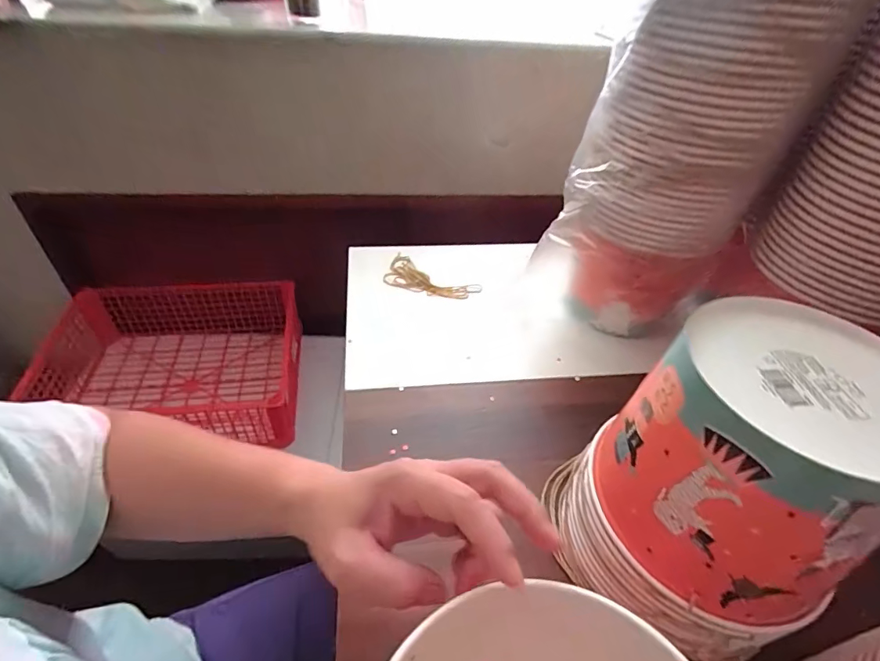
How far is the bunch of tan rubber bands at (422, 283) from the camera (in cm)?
63.1
